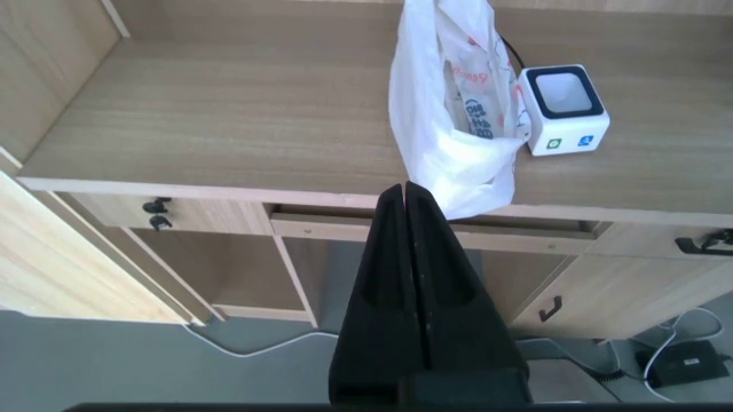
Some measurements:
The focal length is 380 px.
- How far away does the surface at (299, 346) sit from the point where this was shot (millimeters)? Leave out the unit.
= 1038
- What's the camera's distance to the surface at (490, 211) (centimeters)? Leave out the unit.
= 46.2
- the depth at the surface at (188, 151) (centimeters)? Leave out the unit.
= 50.8
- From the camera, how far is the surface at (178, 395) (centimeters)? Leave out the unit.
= 98.7
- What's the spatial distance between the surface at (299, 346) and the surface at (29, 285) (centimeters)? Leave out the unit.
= 62.7
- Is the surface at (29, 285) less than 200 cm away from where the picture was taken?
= Yes
